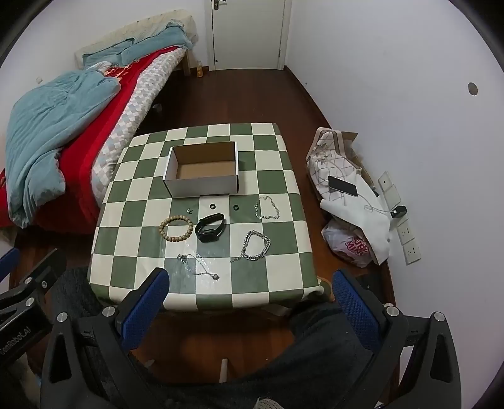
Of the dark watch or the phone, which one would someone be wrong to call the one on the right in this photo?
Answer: the dark watch
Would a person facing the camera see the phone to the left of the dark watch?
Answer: yes
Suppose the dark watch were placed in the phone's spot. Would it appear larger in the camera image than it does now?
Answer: no
